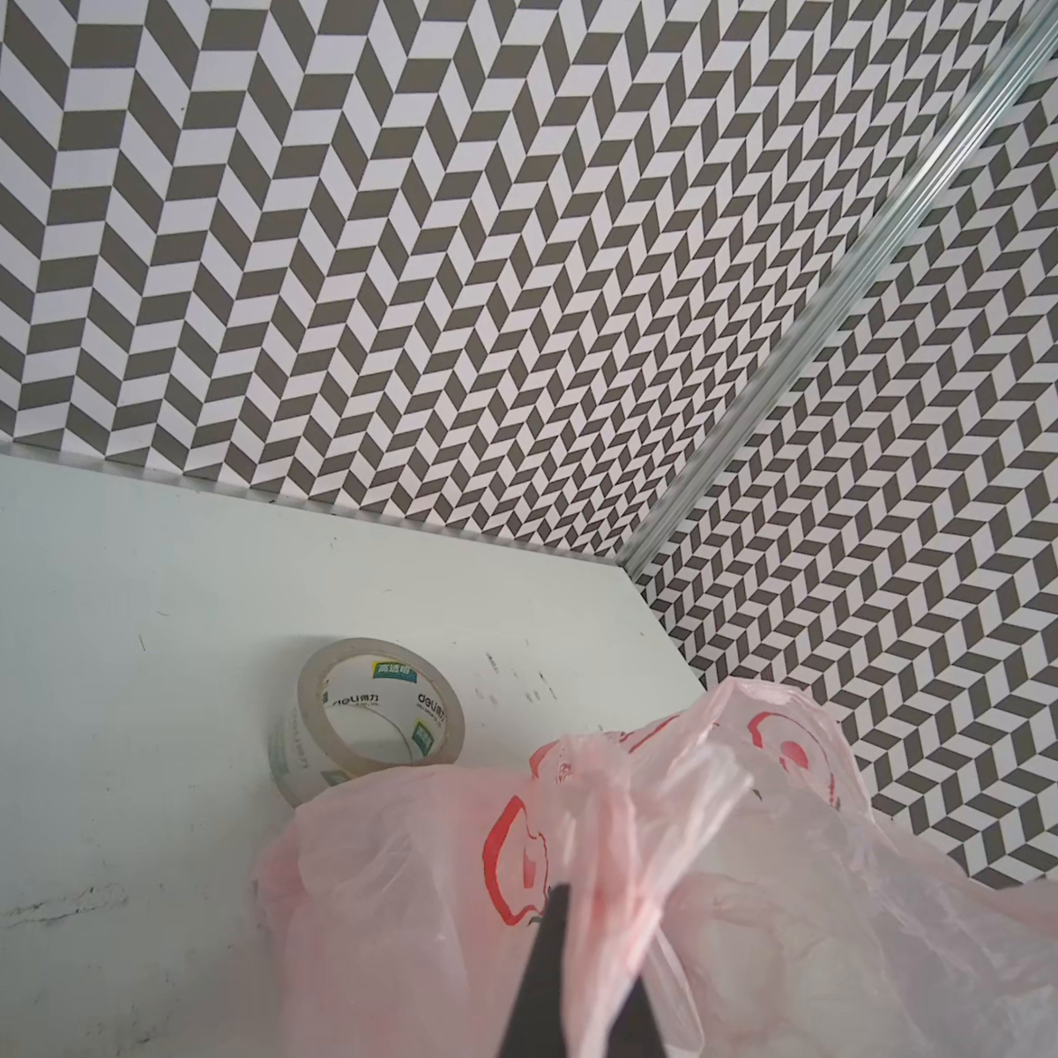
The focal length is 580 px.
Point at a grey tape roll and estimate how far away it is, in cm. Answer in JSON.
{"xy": [378, 724], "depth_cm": 39.2}
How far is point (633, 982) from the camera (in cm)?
7.1
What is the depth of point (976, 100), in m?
0.578
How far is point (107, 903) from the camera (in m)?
0.253
